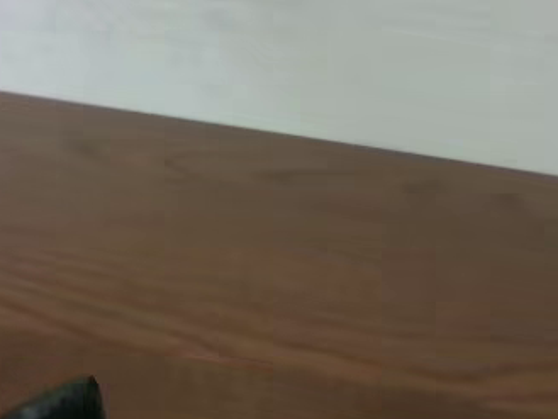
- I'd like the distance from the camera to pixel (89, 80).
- 0.676 meters
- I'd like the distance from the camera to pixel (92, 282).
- 0.391 meters
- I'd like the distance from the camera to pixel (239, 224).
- 0.460 meters
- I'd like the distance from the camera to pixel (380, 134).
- 0.607 meters
